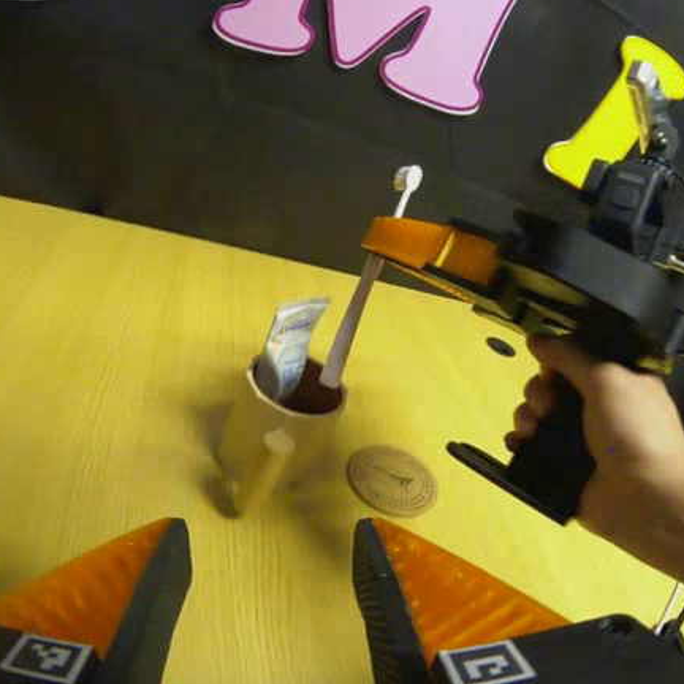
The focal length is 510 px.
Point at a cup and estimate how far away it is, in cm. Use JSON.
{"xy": [266, 452], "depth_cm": 30.0}
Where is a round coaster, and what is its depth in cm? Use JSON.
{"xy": [393, 483], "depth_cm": 41.6}
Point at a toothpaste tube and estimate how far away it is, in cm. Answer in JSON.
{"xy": [274, 372], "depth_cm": 35.4}
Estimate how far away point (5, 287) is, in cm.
47.2
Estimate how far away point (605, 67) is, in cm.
52.3
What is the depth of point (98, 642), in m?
0.075
